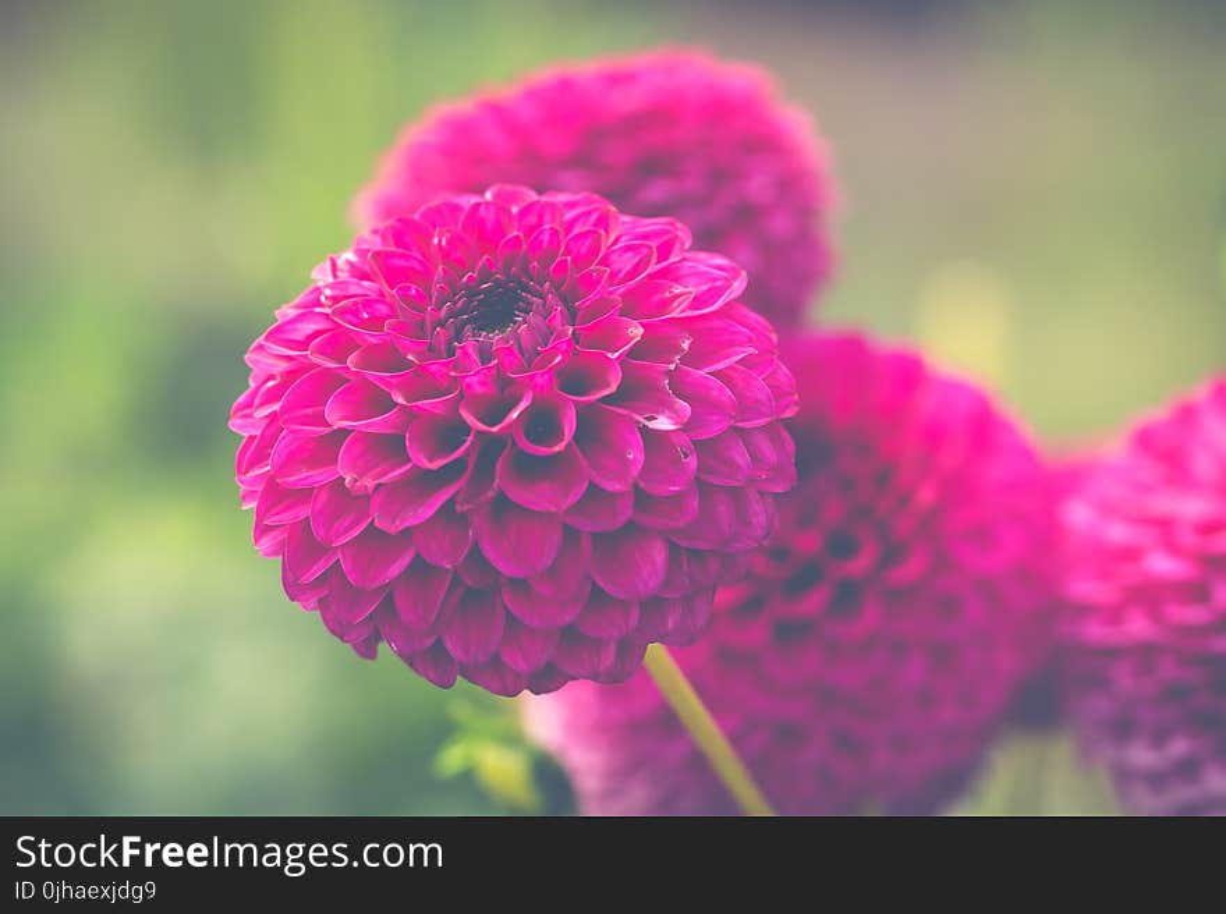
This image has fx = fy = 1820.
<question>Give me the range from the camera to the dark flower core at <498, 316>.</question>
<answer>About 17.8 cm.</answer>
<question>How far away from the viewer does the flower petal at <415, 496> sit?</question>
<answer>About 16.5 cm.</answer>
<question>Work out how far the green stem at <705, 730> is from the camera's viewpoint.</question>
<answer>About 19.7 cm.</answer>
